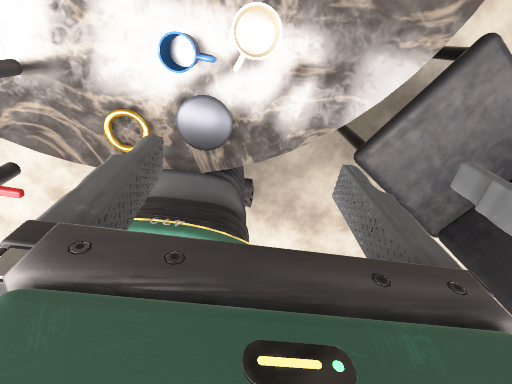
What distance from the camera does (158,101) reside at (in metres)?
0.652

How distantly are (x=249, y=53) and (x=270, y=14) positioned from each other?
8.2cm

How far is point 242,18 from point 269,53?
4.33 inches

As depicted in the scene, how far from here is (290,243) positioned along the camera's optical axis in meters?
1.770

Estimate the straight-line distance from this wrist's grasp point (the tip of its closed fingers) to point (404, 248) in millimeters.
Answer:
100

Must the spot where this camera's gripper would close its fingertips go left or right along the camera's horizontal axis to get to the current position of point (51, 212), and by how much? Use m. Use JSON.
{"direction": "left", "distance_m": 0.061}

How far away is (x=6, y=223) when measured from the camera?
64.51 inches

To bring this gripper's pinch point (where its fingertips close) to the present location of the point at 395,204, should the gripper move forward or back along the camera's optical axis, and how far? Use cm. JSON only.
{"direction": "back", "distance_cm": 4.2}

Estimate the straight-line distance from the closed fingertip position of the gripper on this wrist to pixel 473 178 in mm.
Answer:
174

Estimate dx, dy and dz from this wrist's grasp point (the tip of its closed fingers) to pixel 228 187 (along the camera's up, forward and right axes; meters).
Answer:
(-0.003, 0.552, -0.067)

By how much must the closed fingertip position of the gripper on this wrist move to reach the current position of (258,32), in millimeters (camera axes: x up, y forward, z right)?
(305, 406, 7)

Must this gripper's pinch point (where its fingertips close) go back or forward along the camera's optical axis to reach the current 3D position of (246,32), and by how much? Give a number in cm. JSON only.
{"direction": "forward", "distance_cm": 40.5}

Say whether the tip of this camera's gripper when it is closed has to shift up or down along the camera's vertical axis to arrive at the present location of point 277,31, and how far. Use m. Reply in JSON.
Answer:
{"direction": "up", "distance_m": 0.287}

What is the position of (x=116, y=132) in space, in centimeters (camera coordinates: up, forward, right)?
(13.7, 68.1, -32.2)

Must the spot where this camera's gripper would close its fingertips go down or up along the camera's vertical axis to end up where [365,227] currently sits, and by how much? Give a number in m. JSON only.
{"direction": "down", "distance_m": 0.032}

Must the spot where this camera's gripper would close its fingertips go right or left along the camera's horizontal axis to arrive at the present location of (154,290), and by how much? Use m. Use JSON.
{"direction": "left", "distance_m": 0.018}

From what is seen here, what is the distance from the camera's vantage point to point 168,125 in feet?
2.222

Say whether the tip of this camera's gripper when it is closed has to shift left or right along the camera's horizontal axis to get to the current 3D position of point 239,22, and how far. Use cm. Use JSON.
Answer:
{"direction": "left", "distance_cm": 3.1}

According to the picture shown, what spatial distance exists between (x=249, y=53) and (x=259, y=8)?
0.082 meters

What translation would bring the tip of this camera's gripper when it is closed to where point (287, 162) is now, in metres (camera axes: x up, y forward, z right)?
(0.138, 1.342, 0.165)
